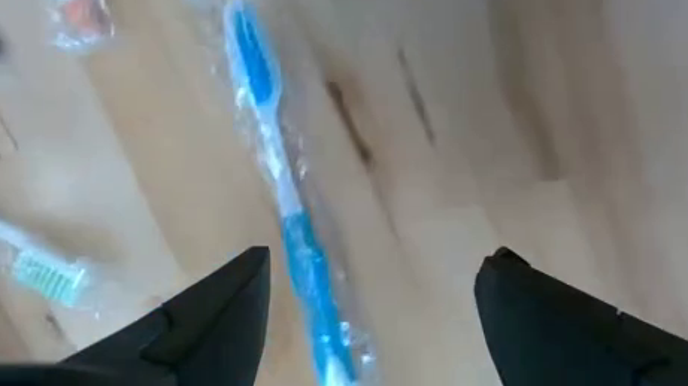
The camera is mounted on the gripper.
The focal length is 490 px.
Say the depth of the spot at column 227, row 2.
It's about 14.1 centimeters away.

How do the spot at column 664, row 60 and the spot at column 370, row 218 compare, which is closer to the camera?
It looks like the spot at column 664, row 60 is nearer.

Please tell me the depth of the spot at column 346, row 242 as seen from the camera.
Around 15.5 centimeters.

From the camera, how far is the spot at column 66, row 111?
Maybe 16.7 centimeters.

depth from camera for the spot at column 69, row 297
Its depth is about 17.6 centimeters.

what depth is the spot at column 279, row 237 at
Roughly 16.1 centimeters from the viewpoint.

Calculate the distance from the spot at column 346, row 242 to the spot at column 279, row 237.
Straight line: 2.3 centimeters.

